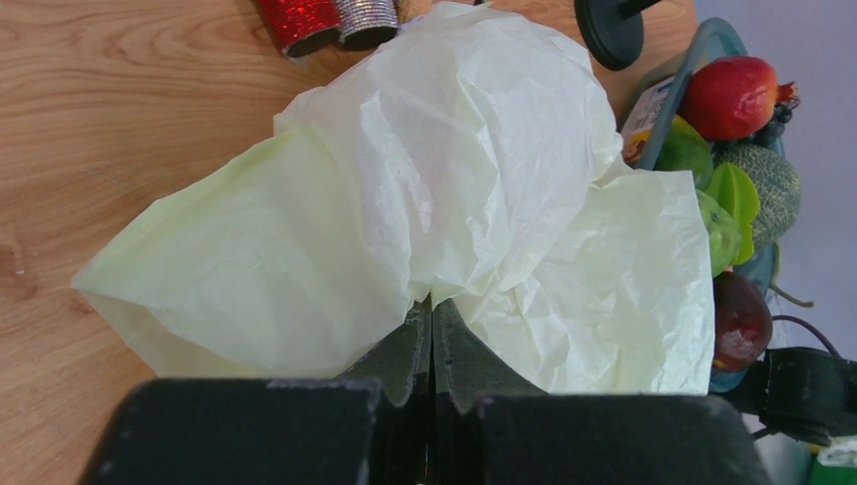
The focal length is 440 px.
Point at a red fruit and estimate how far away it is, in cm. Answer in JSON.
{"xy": [733, 95], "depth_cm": 37.1}
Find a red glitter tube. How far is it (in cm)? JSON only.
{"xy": [301, 20], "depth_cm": 24.1}
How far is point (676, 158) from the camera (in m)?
0.371
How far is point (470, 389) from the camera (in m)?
0.072
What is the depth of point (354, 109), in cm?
12.5
